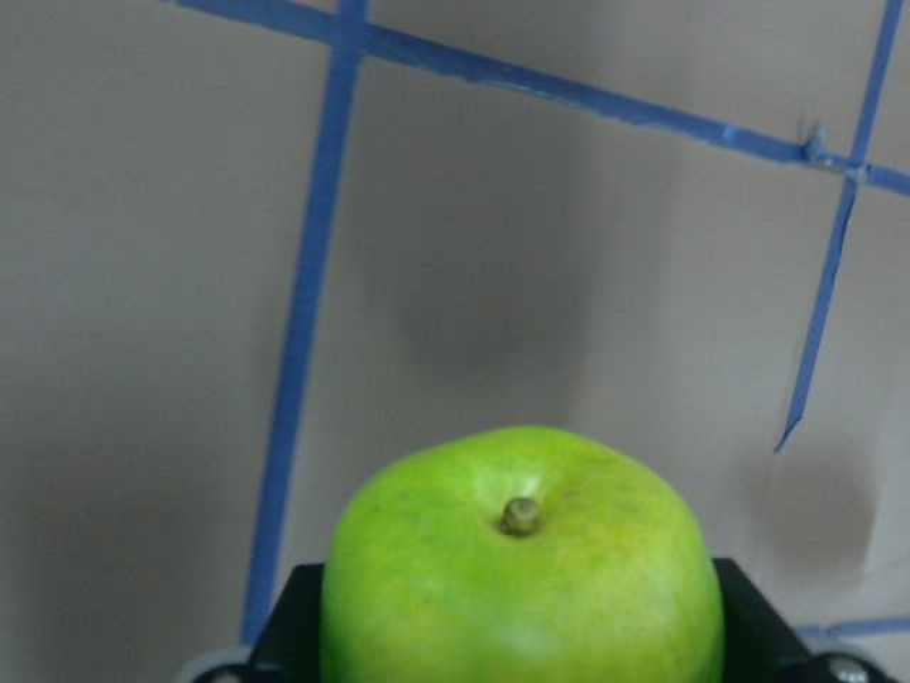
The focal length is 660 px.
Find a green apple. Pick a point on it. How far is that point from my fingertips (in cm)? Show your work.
Where the fingertips would meet: pixel (509, 580), depth: about 16.0 cm
Green apple: pixel (516, 554), depth: about 13.0 cm
Ahead = object depth - fingertip depth = 13.0 - 16.0 = -3.0 cm
Right of the fingertips: about -0.1 cm
Down from the fingertips: about -1.6 cm
Straight-line distance = sqrt(ahead^2 + right^2 + down^2) = sqrt((-3.0)^2 + (-0.1)^2 + (-1.6)^2) = 3.4 cm
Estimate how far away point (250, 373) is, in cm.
22.7
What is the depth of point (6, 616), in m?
0.21
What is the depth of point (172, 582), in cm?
23.0
